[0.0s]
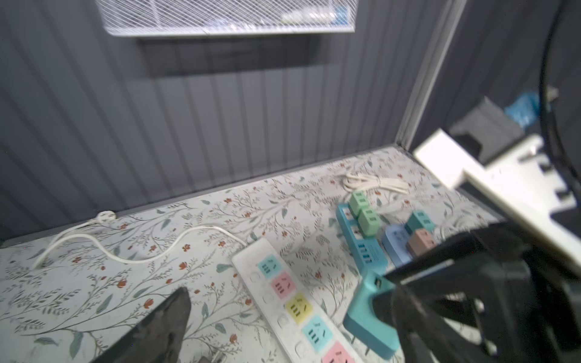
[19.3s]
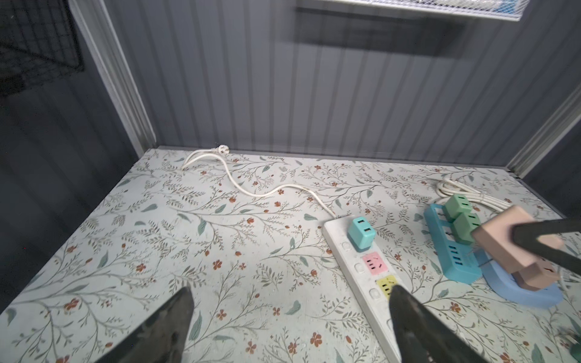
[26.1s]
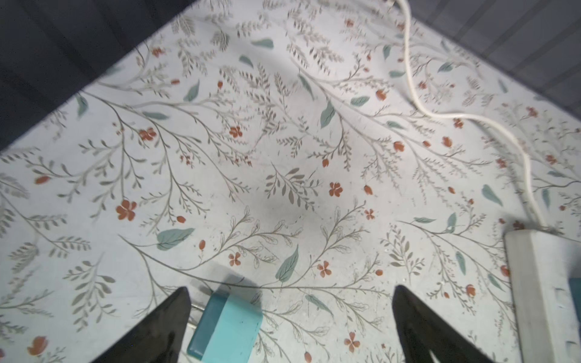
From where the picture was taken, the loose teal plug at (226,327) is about 153 mm away.
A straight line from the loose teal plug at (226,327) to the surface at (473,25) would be 541 mm long.
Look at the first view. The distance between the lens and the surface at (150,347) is 70 mm.
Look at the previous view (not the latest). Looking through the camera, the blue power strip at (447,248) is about 389 mm away.
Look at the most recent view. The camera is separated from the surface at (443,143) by 273 mm.
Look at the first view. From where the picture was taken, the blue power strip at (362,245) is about 413 mm away.
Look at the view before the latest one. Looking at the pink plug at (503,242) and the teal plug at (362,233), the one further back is the teal plug.
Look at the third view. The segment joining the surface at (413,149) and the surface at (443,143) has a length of 49 mm.
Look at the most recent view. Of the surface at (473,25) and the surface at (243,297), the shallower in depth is the surface at (243,297).
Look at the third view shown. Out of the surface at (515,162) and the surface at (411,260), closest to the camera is the surface at (411,260).
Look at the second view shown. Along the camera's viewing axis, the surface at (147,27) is 463 mm out.
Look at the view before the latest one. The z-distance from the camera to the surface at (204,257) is 375 mm.
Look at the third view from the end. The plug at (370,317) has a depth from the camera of 157 mm.
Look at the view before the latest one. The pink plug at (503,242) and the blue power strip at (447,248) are 242 mm apart.
